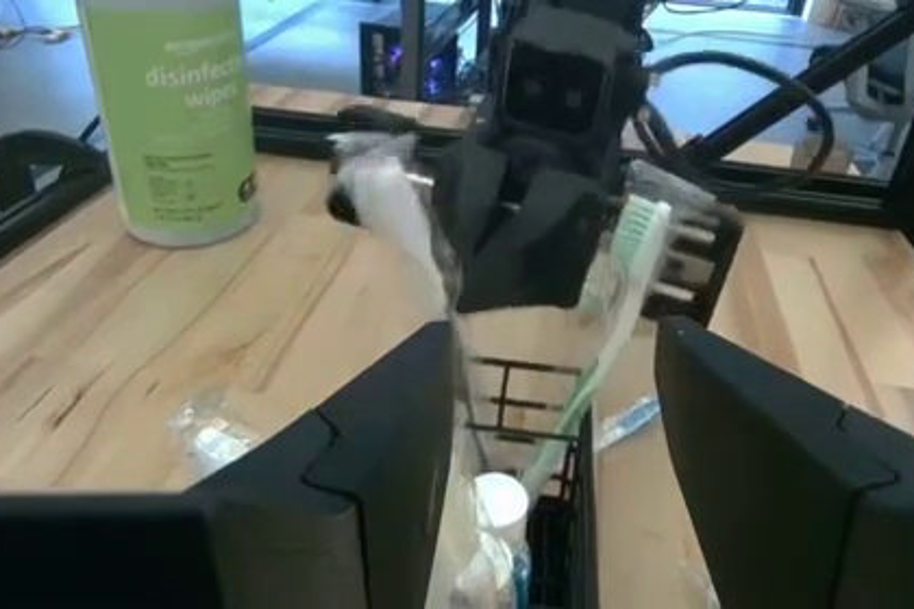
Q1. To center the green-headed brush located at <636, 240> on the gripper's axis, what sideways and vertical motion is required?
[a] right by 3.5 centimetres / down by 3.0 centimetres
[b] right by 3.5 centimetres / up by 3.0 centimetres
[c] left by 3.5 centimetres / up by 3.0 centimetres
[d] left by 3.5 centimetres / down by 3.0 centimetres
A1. [a]

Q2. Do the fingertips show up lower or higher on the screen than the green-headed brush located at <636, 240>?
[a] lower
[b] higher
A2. [a]

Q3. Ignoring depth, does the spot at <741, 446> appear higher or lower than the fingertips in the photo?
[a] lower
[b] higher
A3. [a]

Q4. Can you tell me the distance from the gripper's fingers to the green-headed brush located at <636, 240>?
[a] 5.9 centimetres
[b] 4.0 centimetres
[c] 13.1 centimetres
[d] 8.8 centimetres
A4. [c]

